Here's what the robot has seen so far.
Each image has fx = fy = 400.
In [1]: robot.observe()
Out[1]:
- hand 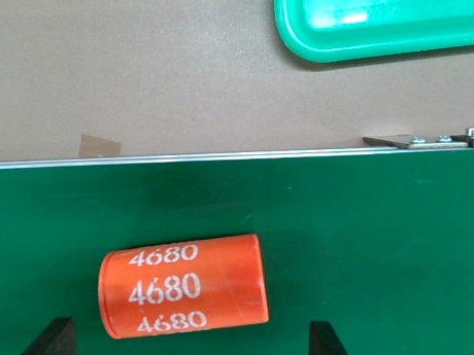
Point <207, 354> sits 23.4 cm from the camera.
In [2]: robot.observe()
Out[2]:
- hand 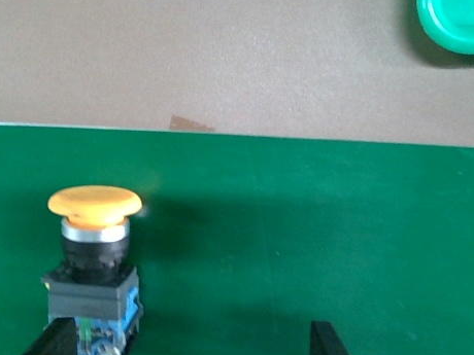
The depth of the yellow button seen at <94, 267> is 16.3 cm.
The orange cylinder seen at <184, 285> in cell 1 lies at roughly 19.3 cm from the camera.
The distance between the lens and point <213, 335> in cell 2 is 19.1 cm.
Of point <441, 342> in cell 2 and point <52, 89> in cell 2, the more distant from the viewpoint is point <52, 89> in cell 2.
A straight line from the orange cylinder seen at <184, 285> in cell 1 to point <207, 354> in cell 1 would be 6.8 cm long.
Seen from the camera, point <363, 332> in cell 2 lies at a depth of 18.9 cm.
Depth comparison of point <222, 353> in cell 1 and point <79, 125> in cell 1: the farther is point <79, 125> in cell 1.
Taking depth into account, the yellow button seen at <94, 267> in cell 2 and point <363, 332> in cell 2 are 12.7 cm apart.
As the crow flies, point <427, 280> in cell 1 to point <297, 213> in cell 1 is 8.6 cm.
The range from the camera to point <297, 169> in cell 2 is 18.4 cm.
